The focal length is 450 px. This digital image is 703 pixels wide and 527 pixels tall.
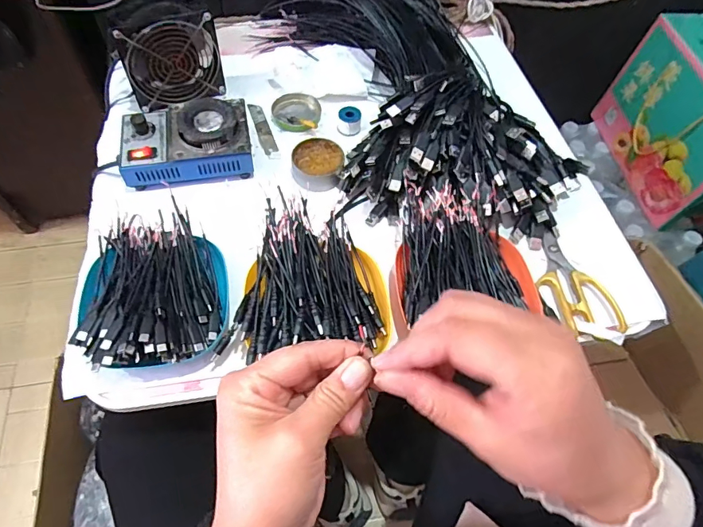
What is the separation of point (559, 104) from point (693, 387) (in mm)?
614

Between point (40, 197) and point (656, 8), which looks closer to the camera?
point (656, 8)

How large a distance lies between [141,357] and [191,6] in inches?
16.81

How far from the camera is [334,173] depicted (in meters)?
0.528

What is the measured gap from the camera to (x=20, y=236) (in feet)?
3.433

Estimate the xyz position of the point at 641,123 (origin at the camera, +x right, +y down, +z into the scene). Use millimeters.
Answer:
(560, -272, 908)

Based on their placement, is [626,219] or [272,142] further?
[626,219]

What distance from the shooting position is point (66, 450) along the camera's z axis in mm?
651

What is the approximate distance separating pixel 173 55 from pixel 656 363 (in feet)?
2.873

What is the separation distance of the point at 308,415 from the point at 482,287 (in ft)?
0.821

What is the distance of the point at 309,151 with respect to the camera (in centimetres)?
55.3

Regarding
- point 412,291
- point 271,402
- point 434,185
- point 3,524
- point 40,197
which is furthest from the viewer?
point 40,197

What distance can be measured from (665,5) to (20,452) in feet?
4.841

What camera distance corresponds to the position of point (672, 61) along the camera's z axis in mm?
834

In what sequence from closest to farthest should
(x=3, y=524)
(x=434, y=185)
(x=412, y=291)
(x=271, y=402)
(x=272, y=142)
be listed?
1. (x=271, y=402)
2. (x=412, y=291)
3. (x=434, y=185)
4. (x=272, y=142)
5. (x=3, y=524)

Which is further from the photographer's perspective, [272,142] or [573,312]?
[272,142]

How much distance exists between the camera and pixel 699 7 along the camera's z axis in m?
0.833

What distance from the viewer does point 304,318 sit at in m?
0.403

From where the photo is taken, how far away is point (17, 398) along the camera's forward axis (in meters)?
0.870

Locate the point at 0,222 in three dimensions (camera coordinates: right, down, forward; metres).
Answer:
(-0.864, -0.101, 1.039)

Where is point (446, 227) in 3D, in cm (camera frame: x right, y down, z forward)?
(9.5, -3.7, 46.2)

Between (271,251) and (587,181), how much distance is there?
39.8cm

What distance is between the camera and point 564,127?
3.389 ft
